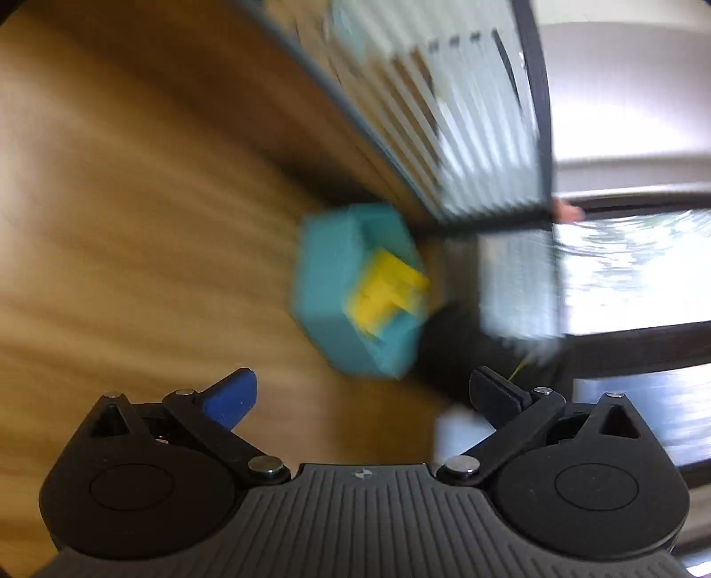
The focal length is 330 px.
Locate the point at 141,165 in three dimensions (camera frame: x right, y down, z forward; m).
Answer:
(-0.231, -0.134, 0.270)

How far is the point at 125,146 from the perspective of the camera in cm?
25.2

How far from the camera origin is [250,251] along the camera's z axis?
0.401 meters

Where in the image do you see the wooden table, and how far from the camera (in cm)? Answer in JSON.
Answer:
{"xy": [133, 222], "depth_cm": 26.4}

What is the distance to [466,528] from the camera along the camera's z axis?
0.045 m

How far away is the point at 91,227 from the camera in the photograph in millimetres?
224

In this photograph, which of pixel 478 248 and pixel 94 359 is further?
pixel 478 248

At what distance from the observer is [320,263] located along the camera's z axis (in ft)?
1.568

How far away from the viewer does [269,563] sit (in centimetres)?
3.7

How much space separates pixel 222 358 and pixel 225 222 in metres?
0.159

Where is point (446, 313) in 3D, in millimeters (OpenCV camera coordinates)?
(162, 38, 644)

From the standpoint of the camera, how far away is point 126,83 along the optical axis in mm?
239

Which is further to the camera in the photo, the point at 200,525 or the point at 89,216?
the point at 89,216

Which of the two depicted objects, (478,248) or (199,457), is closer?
(199,457)

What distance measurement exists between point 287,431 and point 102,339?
0.267 meters

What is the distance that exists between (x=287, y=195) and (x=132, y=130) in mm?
251

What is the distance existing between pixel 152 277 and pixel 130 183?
0.328 ft

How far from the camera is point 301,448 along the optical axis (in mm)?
426
